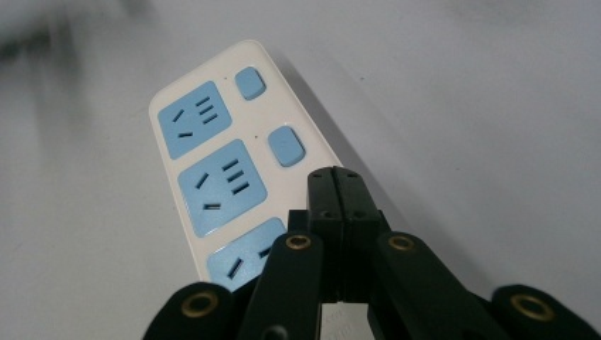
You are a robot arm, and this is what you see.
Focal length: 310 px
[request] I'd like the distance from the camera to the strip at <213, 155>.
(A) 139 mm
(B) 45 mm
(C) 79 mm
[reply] (A)
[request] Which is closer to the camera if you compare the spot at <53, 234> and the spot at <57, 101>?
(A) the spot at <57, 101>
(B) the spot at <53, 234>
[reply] (B)
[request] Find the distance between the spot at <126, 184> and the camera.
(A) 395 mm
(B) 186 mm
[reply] (B)
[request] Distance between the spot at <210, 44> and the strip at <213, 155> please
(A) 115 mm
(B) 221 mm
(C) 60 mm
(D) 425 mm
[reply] (A)
